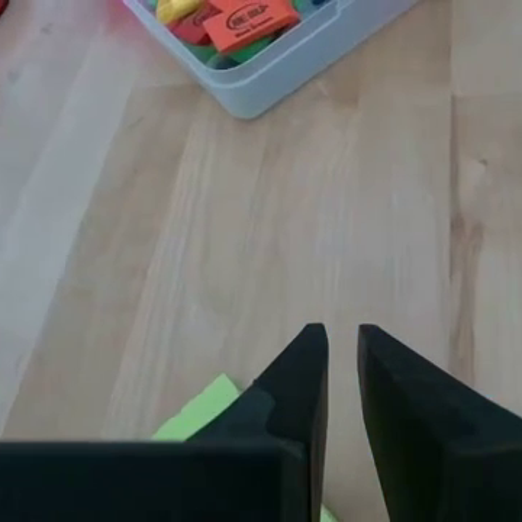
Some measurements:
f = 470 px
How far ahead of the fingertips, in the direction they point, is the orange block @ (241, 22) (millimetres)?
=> Roughly 185 millimetres ahead of the tips.
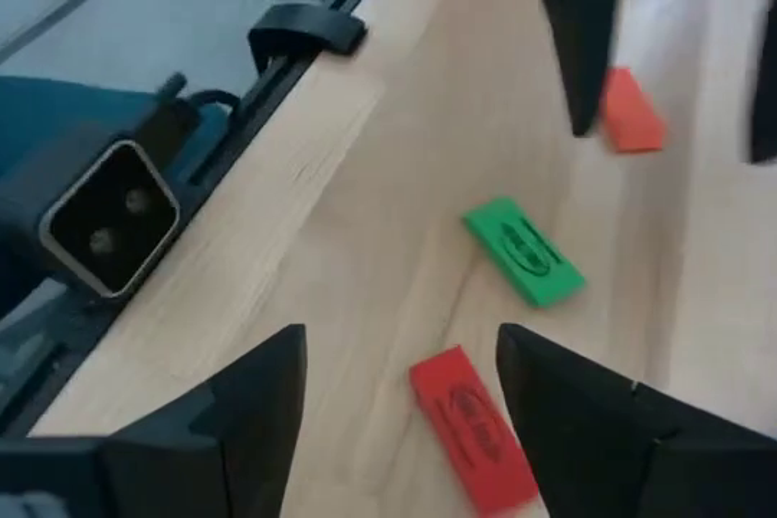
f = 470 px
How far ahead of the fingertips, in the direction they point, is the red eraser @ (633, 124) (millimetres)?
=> Roughly 118 millimetres ahead of the tips.
